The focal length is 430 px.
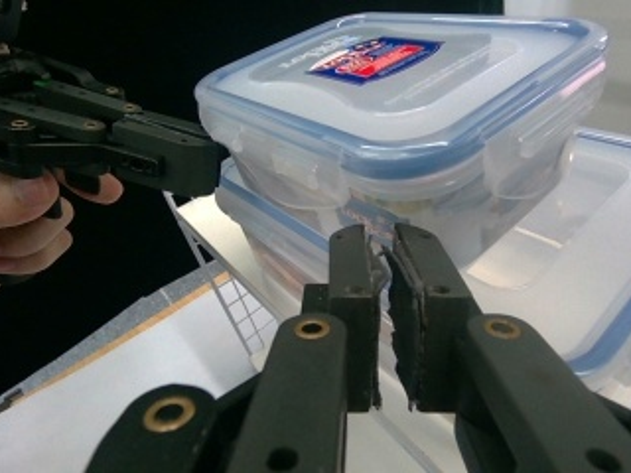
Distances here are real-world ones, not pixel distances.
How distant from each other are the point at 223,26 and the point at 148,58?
18.7cm

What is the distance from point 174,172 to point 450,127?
117mm

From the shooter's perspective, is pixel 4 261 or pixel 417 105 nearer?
pixel 417 105

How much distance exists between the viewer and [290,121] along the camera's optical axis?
0.424 feet

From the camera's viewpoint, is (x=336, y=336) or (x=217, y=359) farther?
(x=217, y=359)

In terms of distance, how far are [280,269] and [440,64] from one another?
11.3cm

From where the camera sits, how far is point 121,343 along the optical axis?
20.97 inches

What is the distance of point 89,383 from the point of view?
498mm

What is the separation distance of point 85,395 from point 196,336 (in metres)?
0.130

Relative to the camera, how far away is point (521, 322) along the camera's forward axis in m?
0.068

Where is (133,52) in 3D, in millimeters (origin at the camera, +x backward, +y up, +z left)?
(-930, 392, 386)

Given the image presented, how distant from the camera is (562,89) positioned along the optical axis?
0.428 feet

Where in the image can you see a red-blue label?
[375,60]

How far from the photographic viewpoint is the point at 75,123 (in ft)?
0.595

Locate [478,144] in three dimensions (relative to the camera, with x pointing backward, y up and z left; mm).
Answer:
(-101, 22, -39)

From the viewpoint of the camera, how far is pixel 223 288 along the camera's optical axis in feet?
1.867

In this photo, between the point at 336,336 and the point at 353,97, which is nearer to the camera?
the point at 336,336

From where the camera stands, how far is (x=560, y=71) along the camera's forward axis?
130 millimetres
